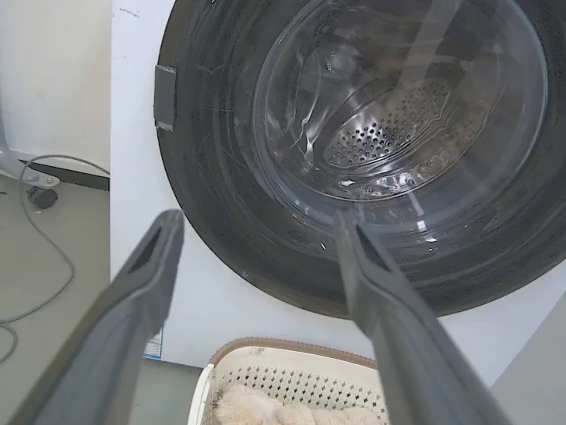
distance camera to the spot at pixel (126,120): 414 millimetres
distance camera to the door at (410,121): 468 millimetres
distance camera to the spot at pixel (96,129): 981 millimetres
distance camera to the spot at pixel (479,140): 466 millimetres
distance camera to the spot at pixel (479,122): 454 millimetres
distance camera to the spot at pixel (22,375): 584 millimetres
